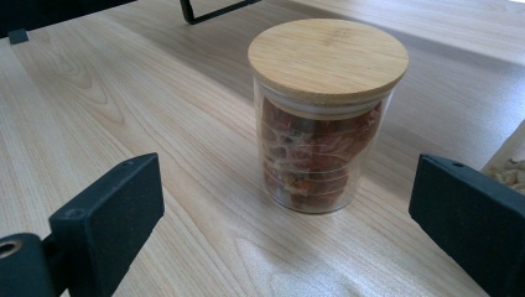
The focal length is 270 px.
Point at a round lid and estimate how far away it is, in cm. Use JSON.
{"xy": [331, 62], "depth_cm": 10.2}
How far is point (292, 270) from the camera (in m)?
0.127
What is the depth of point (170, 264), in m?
0.132
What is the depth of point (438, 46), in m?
0.279
